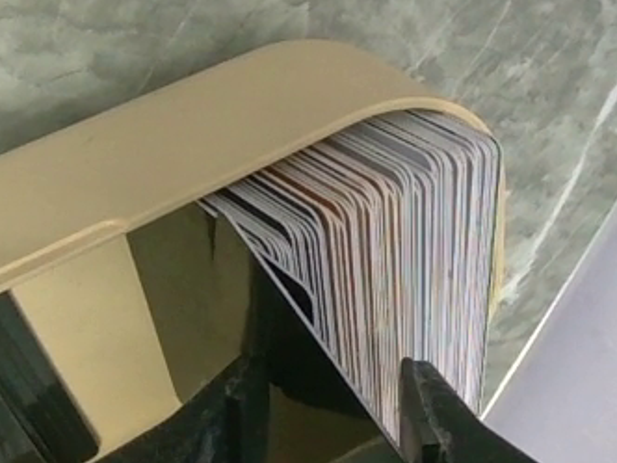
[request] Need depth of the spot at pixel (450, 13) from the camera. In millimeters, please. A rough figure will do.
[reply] 207
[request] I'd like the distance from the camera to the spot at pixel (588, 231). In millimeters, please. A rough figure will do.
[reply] 299
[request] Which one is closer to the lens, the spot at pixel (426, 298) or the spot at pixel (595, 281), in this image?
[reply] spot at pixel (426, 298)
